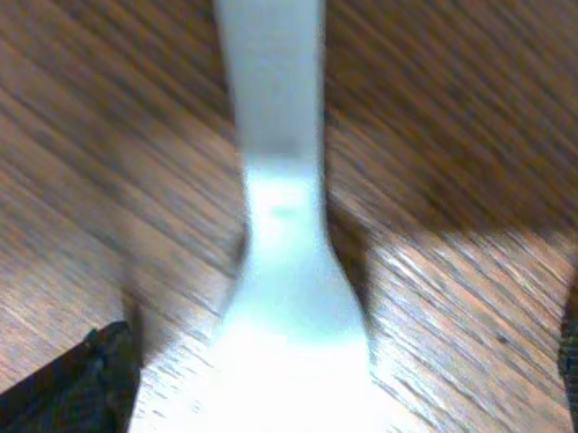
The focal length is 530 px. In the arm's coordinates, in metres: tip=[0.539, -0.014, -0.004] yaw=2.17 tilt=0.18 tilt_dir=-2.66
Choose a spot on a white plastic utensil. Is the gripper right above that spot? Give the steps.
White plastic utensil: at (290, 352)
Spot straight below the gripper: (332, 351)
Gap right in the picture ≈ -0.007 m
Gap up in the picture ≈ 0.000 m
Picture right, in the arm's axes = (cos(yaw), sin(yaw)) = (cos(2.17), sin(2.17)) = (-0.564, 0.826)
Picture up, in the arm's axes = (-sin(yaw), cos(yaw)) = (-0.826, -0.564)
Move = gap right · picture right + gap up · picture up = -0.007 · (-0.564, 0.826) + 0.000 · (-0.826, -0.564) = (0.004, -0.006) m
New position = tip + move = (0.539, -0.014) + (0.004, -0.006) = (0.543, -0.020) m
Length of the move = √(0.004² + (-0.006)²) = 0.007 m
Lined up (within 0.02 m)? 0.007 < 0.02, so yes
